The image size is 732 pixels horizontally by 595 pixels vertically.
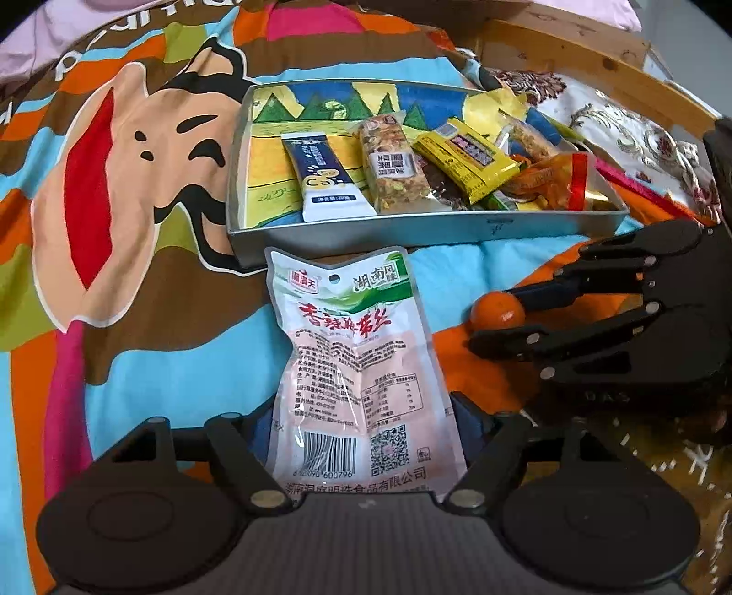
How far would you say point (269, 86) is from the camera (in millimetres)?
304

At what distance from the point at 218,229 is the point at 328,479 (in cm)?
18.5

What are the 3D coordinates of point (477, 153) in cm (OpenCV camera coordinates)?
(9.1, -13.7, 24.9)

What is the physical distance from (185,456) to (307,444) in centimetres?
5.8

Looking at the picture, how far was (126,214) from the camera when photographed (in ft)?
0.616

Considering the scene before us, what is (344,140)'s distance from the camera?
0.301 meters

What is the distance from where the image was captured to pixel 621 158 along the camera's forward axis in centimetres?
31.3

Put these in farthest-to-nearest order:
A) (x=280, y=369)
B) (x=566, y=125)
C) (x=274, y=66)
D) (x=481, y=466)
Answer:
(x=566, y=125)
(x=274, y=66)
(x=280, y=369)
(x=481, y=466)

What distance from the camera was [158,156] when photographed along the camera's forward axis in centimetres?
22.6

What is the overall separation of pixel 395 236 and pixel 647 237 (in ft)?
0.532

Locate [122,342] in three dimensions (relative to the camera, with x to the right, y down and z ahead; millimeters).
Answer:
(-122, 12, 135)

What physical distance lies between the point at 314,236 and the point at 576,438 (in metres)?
0.175

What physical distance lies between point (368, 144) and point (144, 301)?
0.204 meters

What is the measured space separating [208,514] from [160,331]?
0.131 metres

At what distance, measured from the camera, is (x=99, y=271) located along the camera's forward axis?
158mm

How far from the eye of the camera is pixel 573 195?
0.245 metres

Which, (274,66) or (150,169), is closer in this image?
(150,169)

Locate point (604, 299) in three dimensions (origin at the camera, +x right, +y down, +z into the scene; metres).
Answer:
(0.172, -0.014, 0.204)

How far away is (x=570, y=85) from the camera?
357 millimetres

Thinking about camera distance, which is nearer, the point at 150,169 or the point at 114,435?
the point at 114,435

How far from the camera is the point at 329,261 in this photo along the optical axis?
21.7cm

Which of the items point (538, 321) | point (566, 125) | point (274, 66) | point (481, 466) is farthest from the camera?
point (566, 125)
